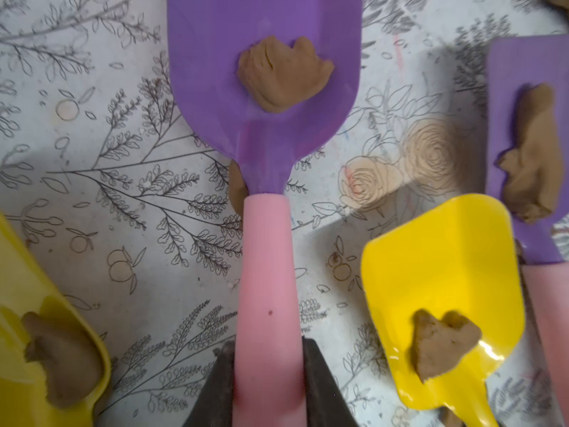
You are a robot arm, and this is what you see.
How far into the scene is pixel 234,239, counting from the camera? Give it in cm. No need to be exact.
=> 11 cm
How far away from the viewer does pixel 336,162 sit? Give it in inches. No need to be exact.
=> 5 in
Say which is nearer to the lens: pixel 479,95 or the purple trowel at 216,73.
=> the purple trowel at 216,73
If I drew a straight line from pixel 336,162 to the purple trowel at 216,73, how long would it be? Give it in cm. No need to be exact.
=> 7 cm
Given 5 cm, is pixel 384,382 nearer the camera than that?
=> no
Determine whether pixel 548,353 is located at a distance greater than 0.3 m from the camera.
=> no
